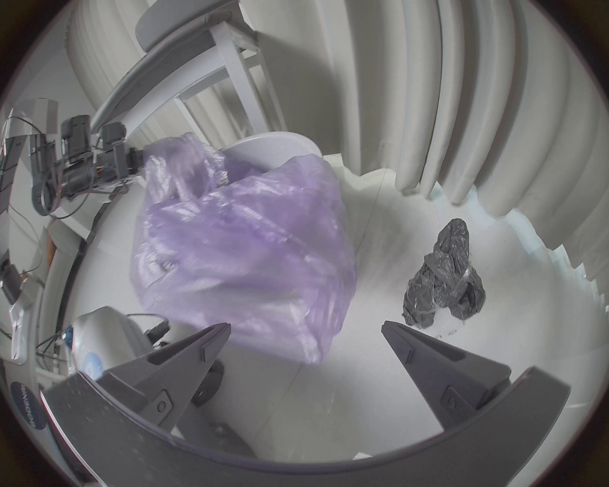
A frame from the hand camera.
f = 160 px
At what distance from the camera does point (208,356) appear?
6.4cm
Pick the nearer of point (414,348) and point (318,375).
point (414,348)
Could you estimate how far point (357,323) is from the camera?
27.5cm
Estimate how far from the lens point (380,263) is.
31.9cm
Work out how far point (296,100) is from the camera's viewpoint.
34.4cm
